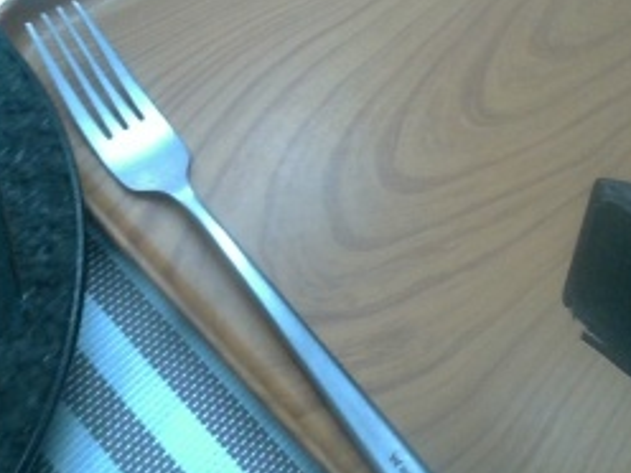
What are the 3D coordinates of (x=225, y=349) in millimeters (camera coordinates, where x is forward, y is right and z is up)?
(145, -24, -30)

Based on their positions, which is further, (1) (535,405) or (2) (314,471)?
(1) (535,405)

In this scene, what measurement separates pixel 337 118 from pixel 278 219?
4.4 centimetres

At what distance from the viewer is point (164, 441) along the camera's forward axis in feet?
0.449

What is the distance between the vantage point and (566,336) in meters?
0.176

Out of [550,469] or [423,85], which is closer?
[550,469]

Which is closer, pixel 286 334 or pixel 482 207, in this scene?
pixel 286 334

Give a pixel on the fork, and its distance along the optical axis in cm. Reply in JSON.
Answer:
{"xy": [227, 250], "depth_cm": 15.3}

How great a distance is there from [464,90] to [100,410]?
0.161m

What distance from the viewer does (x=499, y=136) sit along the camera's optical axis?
0.659ft

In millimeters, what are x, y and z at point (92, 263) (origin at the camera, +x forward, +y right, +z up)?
(149, -63, -8)

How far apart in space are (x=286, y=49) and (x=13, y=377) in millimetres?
135

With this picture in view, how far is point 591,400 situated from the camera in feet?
0.558

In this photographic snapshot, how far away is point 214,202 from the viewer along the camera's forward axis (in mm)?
161

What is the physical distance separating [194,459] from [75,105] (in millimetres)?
109

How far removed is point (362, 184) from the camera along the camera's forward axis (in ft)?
0.582

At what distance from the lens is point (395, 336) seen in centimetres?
16.1

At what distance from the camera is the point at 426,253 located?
17.4 cm
